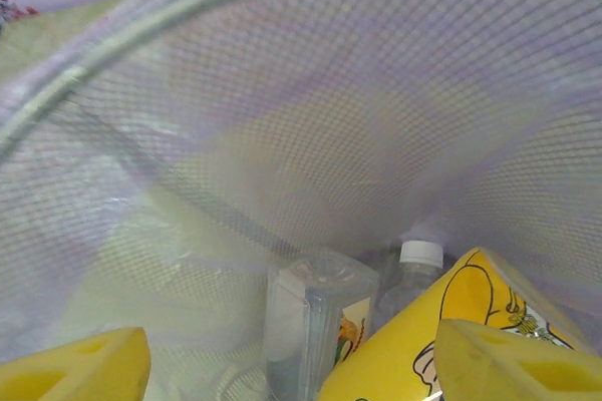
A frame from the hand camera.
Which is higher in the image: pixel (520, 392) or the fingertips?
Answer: In the image, the fingertips appear higher than pixel (520, 392).
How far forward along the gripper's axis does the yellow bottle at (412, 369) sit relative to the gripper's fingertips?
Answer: Only counting the approach direction, the yellow bottle at (412, 369) is forward of the fingertip plane by 0.054 m.
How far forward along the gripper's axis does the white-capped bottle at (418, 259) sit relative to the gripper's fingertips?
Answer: Only counting the approach direction, the white-capped bottle at (418, 259) is forward of the fingertip plane by 0.167 m.
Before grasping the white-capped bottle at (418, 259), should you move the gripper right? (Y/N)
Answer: Y
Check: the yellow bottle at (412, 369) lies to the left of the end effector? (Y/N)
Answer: N
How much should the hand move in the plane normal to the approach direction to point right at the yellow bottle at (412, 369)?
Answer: Aligning the claw with the yellow bottle at (412, 369) in the gripper frame takes 0.056 m right and 0.073 m down.
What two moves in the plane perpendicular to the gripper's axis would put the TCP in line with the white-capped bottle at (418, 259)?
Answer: The alignment correction needed for the white-capped bottle at (418, 259) in the gripper frame is 0.096 m right and 0.093 m down.
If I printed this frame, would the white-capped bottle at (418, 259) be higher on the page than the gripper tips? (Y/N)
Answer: Y.
